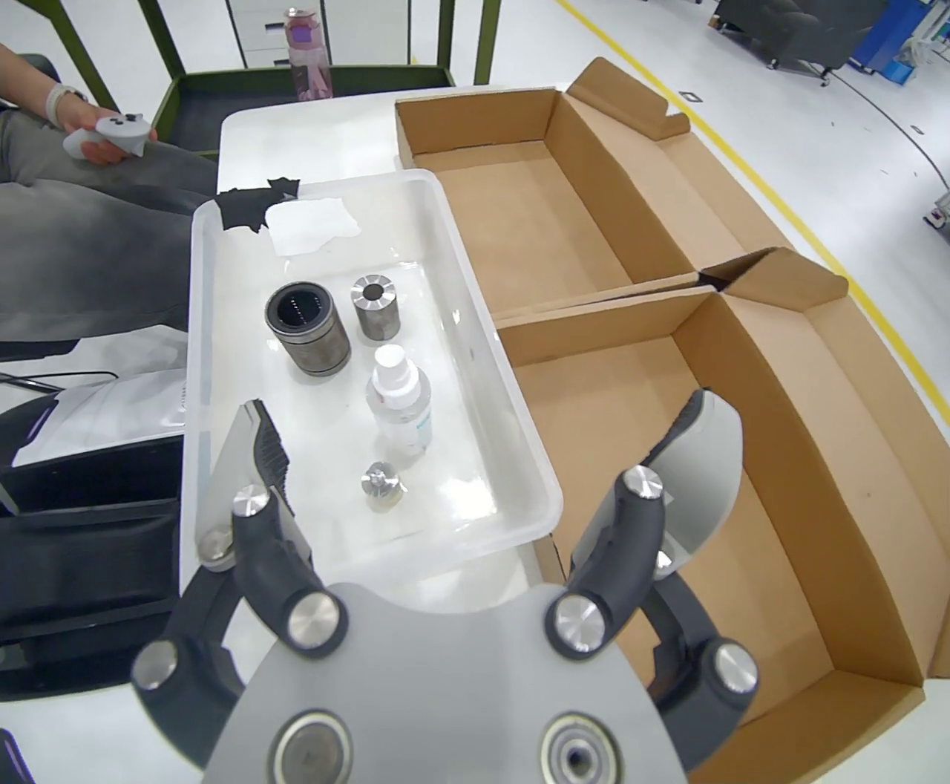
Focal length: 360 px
Do you know how wide the black bearing sleeve is in millimetres? Just the number. 48
How long is the black bearing sleeve, measured along its longest visible side in millimetres? Just the number. 81
Is it the small metal fitting or the grey metal cylinder that's farther from the camera? grey metal cylinder
At what distance from the camera does the black bearing sleeve appear in millimetres? Just the number. 263
